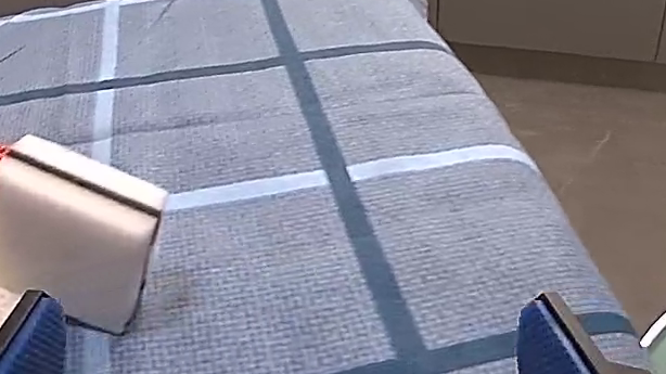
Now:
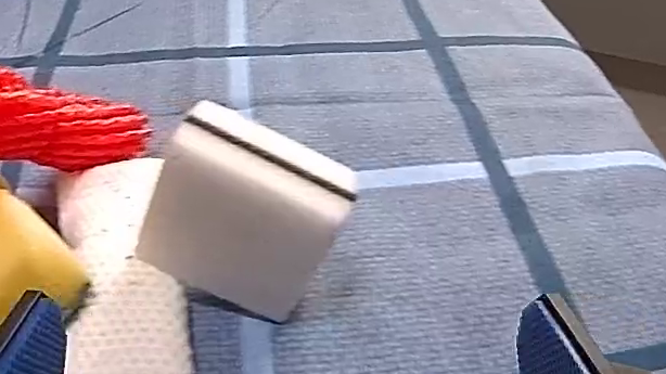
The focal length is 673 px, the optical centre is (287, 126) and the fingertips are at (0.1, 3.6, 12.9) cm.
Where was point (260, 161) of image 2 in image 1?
[74, 187]
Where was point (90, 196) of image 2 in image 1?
out of view
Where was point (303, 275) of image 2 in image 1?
[128, 289]
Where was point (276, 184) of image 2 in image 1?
[86, 207]
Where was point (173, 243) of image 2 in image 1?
[11, 267]
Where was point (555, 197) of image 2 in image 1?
[397, 198]
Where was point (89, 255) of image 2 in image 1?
out of view
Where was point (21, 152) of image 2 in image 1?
out of view
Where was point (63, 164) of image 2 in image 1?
out of view
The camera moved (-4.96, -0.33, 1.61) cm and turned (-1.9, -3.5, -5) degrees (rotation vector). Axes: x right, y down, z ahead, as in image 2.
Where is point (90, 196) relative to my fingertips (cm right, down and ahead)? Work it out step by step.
In image 1: out of view, so can't triangulate
Depth: about 24.3 cm
Right of the camera: about -7.4 cm
Down from the camera: about 2.6 cm
Offset = (right, down, depth) - fingertips = (-7.4, 2.6, 24.3) - (0.1, 3.6, 12.9) = (-7.5, -1.0, 11.4) cm
If I closed now, would that point be between the fingertips? no
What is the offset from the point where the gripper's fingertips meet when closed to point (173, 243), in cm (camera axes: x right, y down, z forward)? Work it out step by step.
In image 1: (11, 267)
Lens distortion: too large to triangulate
Depth: about 20.9 cm
Right of the camera = (x - centre x) * depth / focal length = (173 - 287) * 20.9 / 673 = -3.5 cm
Down from the camera = (y - centre y) * depth / focal length = (243 - 126) * 20.9 / 673 = 3.6 cm
Offset = (right, down, depth) - fingertips = (-3.5, 3.6, 20.9) - (0.1, 3.6, 12.9) = (-3.6, 0.0, 8.0) cm
If I closed now, would that point be between the fingertips? no
